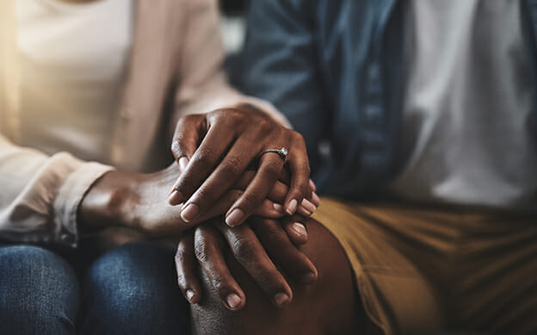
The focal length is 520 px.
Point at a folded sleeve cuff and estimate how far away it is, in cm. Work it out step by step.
Position in the image: (75, 198)
Edge pixels: (58, 241), (89, 162)
Apparent size = √((89 - 58)² + (241 - 162)²) = 85 px
True size ≈ 8.0 cm
Depth = focal length × true size / apparent size = 520 × 8.0 / 85 = 48.9 cm
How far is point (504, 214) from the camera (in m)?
0.61
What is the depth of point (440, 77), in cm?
61.5
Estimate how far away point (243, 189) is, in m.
0.44
